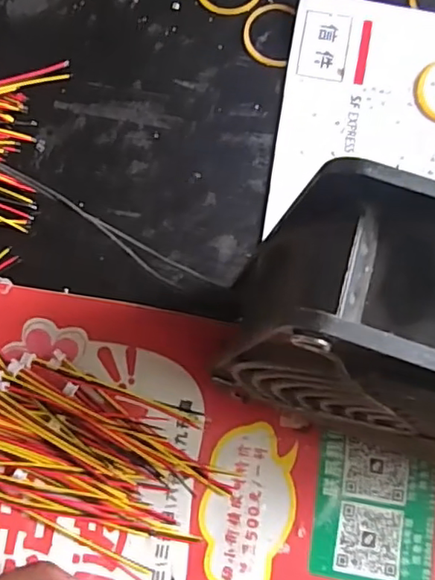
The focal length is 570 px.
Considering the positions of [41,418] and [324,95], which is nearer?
[41,418]

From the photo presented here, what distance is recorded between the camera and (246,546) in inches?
8.67

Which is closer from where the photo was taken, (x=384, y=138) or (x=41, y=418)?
(x=41, y=418)

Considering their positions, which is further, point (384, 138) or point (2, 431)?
point (384, 138)

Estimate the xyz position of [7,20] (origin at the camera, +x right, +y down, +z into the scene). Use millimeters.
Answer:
(-95, -122, 241)

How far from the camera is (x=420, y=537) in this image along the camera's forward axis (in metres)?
0.231

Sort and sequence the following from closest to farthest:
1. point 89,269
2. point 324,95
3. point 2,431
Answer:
point 2,431 → point 89,269 → point 324,95

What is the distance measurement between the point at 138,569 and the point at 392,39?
0.790 feet

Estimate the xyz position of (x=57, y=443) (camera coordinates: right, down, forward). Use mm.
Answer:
(-59, 56, 209)

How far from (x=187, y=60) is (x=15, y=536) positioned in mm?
205

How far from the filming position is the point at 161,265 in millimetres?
234

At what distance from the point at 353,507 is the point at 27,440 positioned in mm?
123

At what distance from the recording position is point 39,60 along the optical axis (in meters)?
0.240

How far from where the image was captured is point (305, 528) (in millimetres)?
224

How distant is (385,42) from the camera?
25.8 cm

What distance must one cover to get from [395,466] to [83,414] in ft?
0.389

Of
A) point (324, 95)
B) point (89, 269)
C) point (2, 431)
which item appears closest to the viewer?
point (2, 431)

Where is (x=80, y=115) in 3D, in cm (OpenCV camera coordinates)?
(-6.0, -7.6, 24.0)

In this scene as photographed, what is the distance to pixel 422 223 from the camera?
0.444ft

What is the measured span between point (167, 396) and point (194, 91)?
131mm

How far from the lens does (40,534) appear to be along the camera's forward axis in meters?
0.209

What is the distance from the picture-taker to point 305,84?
25.5 cm

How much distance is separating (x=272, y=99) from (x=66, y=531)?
0.194m
